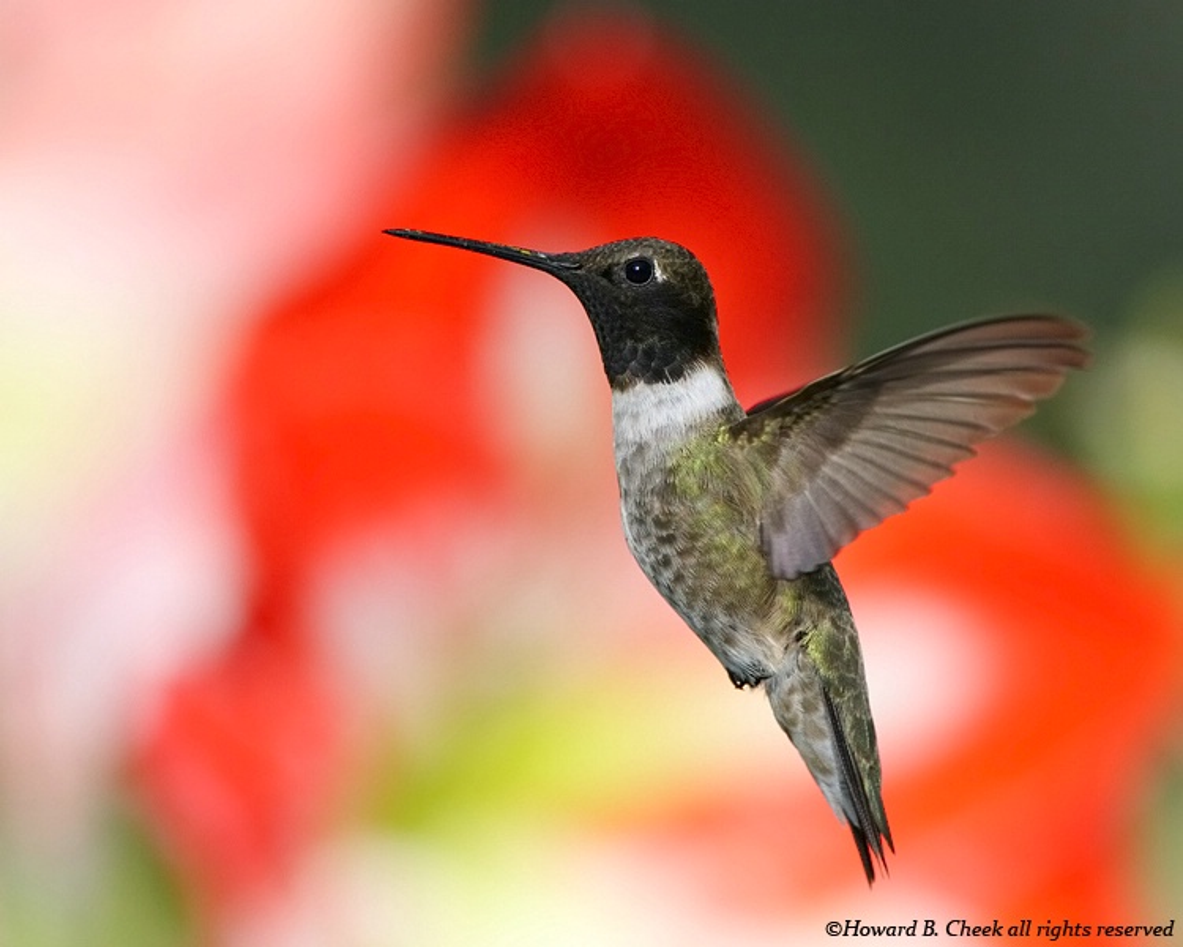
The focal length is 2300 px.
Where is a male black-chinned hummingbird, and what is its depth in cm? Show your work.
Position in the image: (784, 480)
Opposite edges: (671, 243), (893, 849)
Size in pixels = sqrt((893 - 671)**2 + (849 - 243)**2) = 645 px
Actual size ~ 6.1 cm
Distance = focal length * actual size / size in pixels = 2300 * 6.1 / 645 = 21.8 cm
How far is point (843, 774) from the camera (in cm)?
22.9
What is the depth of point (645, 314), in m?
0.21
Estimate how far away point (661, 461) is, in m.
0.21
